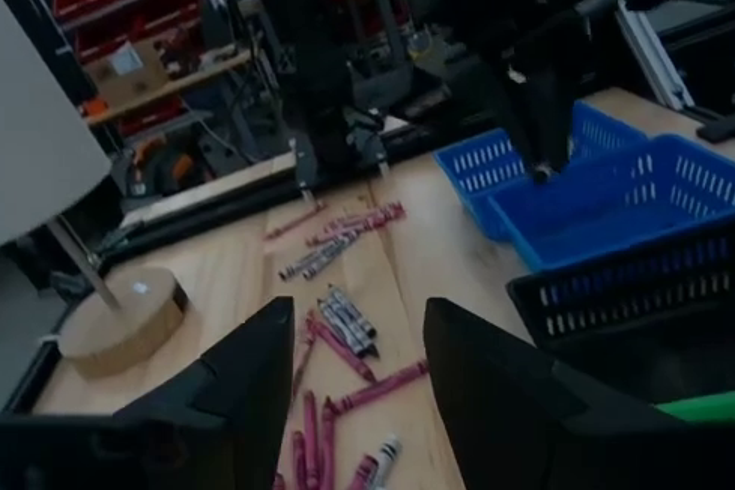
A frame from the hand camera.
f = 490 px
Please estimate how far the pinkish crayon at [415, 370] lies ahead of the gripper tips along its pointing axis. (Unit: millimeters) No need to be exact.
199 mm
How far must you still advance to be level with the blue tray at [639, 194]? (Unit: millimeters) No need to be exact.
297 mm
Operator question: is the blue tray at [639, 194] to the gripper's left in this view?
no
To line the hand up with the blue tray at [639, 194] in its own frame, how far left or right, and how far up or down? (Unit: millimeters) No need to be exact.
right 256 mm; down 49 mm
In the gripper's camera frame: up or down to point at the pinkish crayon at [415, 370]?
down
